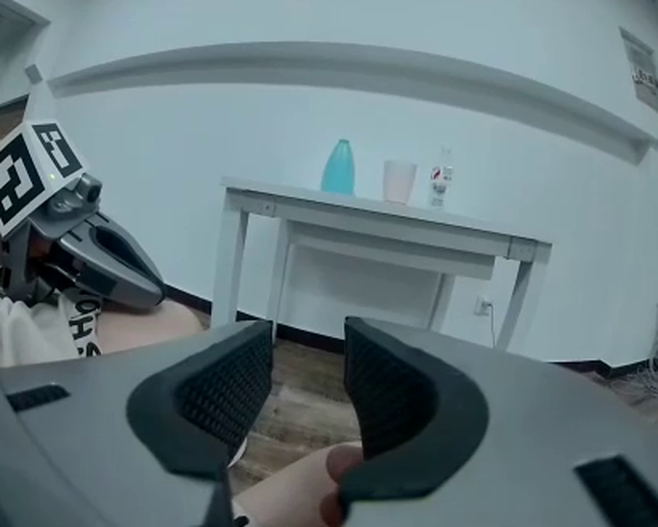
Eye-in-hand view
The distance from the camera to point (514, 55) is 71 cm.
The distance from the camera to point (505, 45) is 71 cm.
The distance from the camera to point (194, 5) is 80 cm.
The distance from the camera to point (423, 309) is 119 cm.
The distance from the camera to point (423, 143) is 101 cm.
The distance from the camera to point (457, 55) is 76 cm.
